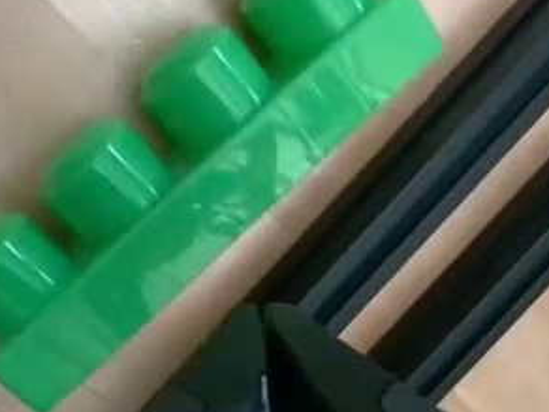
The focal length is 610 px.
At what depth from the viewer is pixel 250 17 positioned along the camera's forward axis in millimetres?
145

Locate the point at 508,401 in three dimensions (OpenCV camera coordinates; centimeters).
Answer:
(9.6, 8.1, 25.9)

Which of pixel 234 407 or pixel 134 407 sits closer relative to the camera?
pixel 234 407

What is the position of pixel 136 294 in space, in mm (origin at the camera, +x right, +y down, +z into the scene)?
(-31, 20, 132)

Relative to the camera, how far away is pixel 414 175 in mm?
174

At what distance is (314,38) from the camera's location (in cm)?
13.9

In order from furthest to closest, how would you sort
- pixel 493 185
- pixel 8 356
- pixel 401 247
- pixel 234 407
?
1. pixel 493 185
2. pixel 401 247
3. pixel 8 356
4. pixel 234 407

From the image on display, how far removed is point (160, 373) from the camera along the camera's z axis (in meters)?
0.18

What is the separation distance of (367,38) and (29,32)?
7.6cm

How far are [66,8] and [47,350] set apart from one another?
3.05 inches

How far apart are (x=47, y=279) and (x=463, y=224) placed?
139 millimetres

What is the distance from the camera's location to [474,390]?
24.5 centimetres

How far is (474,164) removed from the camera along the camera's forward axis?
0.592ft

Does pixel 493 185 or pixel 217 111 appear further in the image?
pixel 493 185

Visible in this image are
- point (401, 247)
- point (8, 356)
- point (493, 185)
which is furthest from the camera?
point (493, 185)

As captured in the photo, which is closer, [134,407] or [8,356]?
[8,356]

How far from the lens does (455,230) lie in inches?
8.28

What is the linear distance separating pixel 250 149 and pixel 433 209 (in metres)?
0.07

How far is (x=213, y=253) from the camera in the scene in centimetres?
13.6

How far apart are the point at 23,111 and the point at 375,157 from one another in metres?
0.10

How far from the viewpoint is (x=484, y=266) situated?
209 mm

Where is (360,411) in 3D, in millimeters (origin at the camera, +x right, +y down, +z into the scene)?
(9, 23, 68)

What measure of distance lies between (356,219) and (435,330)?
0.181ft
